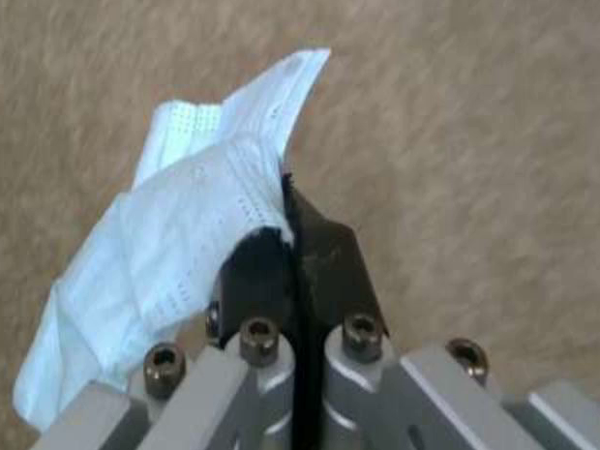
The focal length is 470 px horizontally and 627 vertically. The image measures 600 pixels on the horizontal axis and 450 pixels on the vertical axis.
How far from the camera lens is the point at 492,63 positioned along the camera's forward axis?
0.952 ft

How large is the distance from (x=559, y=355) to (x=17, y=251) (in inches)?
10.36

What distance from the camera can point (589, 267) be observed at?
0.252 m

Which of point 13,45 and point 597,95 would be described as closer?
point 13,45

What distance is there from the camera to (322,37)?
0.284 meters

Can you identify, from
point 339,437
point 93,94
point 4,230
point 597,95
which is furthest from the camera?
point 597,95

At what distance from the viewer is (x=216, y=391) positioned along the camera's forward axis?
76 mm

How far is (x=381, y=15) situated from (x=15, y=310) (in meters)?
0.239

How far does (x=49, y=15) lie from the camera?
0.875 ft

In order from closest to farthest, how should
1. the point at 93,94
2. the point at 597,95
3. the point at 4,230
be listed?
the point at 4,230
the point at 93,94
the point at 597,95

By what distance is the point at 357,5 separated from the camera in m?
0.294

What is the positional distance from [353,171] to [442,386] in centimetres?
18.3

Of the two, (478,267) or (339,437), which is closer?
(339,437)

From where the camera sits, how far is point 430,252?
9.66 inches

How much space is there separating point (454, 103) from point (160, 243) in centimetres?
20.1

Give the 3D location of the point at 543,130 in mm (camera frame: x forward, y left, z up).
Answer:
(278, -132, 40)

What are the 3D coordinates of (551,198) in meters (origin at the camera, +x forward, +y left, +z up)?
(0.263, -0.129, 0.010)

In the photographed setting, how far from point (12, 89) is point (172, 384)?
22.9cm

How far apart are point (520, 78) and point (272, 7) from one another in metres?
0.147

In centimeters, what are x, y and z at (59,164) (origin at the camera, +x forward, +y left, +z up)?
(23.7, 12.9, 2.5)

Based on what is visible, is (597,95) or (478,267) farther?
(597,95)

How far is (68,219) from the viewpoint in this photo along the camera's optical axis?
0.228 meters

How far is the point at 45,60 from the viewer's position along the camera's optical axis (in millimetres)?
256
